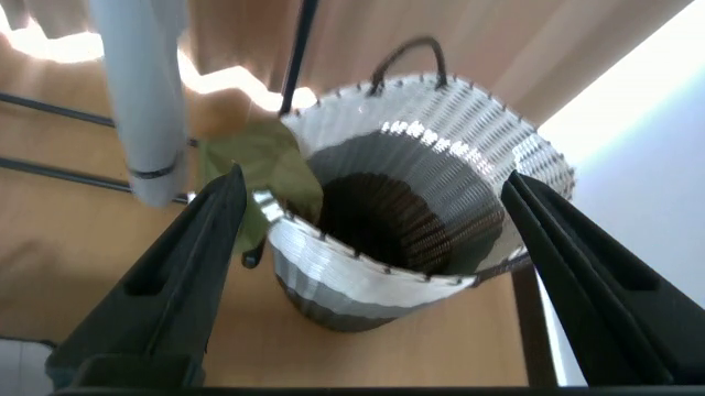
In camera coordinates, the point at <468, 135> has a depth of 670 mm.
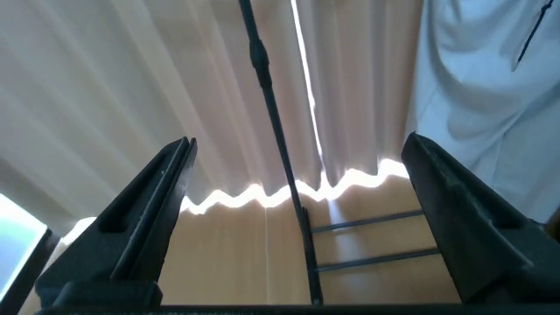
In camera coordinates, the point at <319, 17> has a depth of 782 mm.
